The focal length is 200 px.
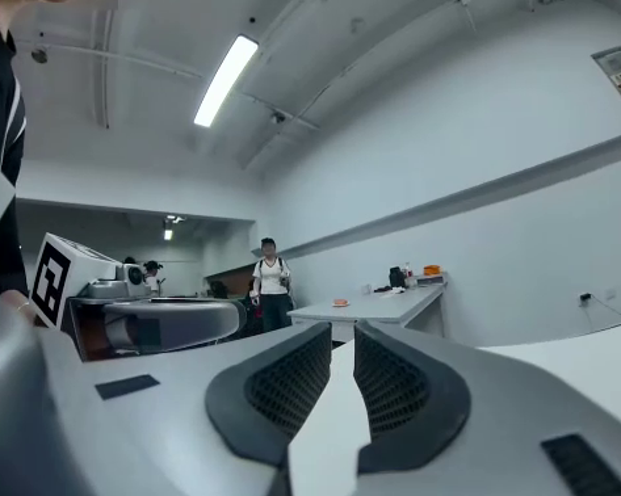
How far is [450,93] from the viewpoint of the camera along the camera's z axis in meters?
1.188

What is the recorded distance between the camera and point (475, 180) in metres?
1.179

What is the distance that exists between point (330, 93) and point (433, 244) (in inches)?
81.32

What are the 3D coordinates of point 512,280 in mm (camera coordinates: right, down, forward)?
(1526, 303, 1074)

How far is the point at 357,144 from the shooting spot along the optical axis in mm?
2024

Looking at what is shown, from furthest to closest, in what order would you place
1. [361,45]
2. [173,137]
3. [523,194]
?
1. [173,137]
2. [361,45]
3. [523,194]

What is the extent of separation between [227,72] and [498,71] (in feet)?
7.849

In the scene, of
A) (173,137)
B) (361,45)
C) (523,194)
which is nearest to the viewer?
(523,194)

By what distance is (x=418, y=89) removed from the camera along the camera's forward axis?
1410mm

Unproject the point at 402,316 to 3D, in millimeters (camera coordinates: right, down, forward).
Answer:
(444, 353, 906)

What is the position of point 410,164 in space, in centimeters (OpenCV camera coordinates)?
(91.9, -76.8, 159.2)

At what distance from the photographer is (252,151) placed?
124.12 inches

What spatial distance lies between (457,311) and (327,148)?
92.57 inches

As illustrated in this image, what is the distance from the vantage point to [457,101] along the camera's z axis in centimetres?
116.2

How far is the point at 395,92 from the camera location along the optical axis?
159.2 cm

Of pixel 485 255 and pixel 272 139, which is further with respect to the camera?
pixel 272 139

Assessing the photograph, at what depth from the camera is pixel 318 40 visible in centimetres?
139.8

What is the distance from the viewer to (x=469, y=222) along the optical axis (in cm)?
131.5

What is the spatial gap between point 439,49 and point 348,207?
2.021 m

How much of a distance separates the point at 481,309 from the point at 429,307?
1.464 ft

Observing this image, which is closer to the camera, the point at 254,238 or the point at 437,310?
the point at 437,310

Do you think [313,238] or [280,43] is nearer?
[280,43]

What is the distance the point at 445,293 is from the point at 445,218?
26.16 inches
